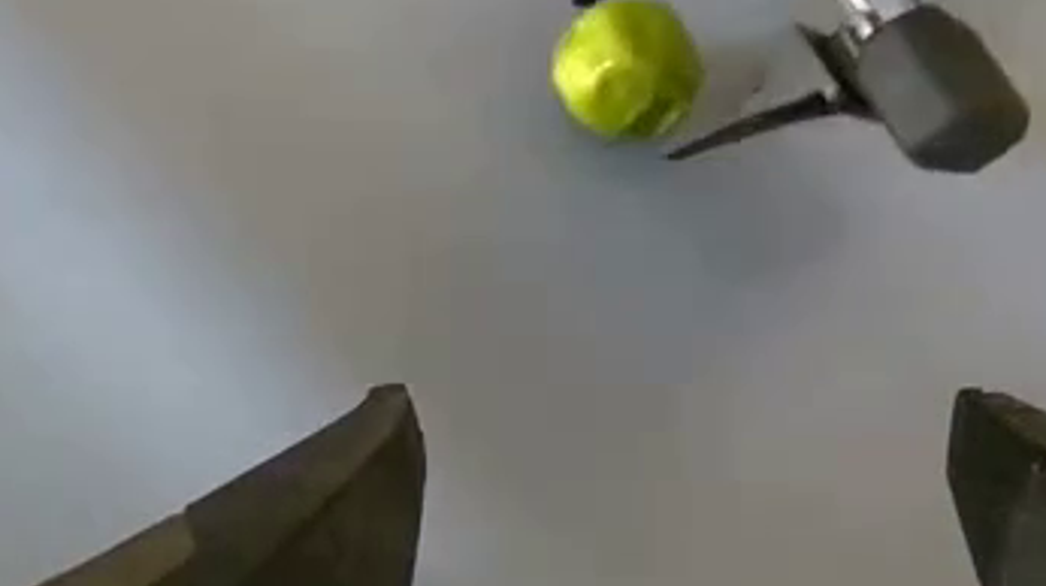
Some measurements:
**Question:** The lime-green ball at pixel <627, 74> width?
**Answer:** 5.0 centimetres

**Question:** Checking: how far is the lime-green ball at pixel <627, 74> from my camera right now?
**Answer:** 33.2 centimetres

